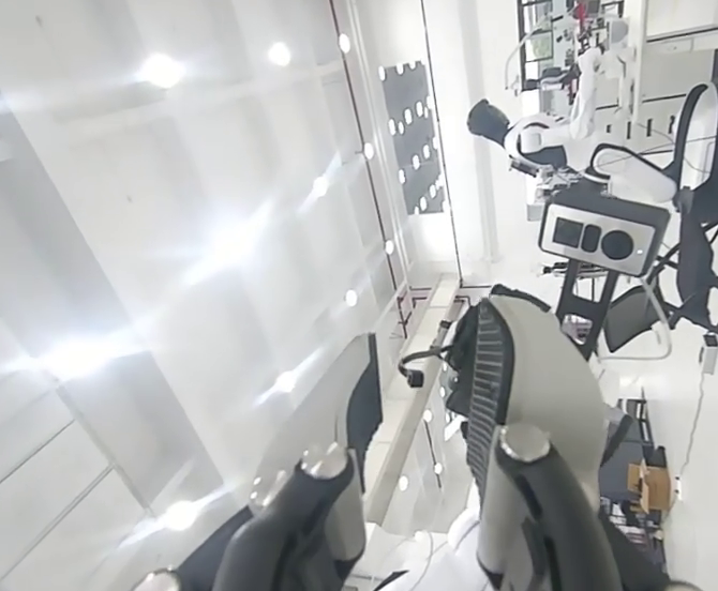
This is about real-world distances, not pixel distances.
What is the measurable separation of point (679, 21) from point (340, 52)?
216.72 inches

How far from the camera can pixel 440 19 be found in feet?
25.21

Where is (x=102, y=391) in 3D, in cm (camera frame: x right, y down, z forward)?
(-294.1, 116.0, 592.7)

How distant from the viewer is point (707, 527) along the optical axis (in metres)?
3.12

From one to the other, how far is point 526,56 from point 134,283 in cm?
627.1

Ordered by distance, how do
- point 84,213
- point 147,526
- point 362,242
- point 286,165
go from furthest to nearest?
point 362,242 > point 286,165 > point 147,526 > point 84,213

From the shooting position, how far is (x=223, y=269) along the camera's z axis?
652.5 cm

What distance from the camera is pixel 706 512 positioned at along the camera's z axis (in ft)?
10.26

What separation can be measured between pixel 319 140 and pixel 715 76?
5718 millimetres

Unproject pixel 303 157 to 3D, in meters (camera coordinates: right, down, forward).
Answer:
(-0.747, -1.998, 7.427)

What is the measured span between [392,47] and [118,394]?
6.67 meters

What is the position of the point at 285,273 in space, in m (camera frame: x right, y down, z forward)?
(-0.990, -0.274, 7.120)

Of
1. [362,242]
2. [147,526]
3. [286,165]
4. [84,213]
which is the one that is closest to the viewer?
[84,213]

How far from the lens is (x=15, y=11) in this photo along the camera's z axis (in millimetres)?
5462

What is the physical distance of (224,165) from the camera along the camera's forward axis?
6586 mm

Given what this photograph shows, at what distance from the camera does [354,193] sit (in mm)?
8182

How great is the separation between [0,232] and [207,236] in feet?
6.49

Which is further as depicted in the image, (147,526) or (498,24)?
(498,24)

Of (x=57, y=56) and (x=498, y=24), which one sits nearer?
(x=57, y=56)

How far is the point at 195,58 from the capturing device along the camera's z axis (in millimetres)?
6535

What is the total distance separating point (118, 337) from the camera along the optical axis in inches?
232.39

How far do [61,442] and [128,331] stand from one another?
1477mm

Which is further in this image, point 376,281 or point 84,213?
point 376,281
